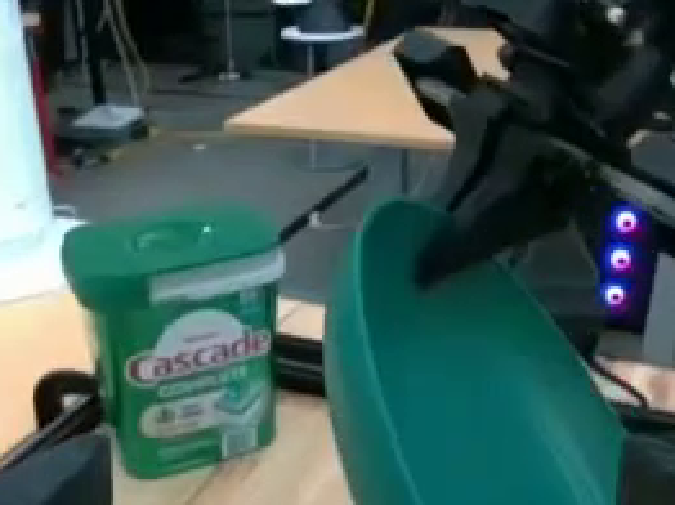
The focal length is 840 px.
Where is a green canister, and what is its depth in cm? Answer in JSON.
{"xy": [173, 274], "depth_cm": 62.3}
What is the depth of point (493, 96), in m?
0.376
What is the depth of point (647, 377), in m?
0.840
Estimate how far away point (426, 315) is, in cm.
37.3
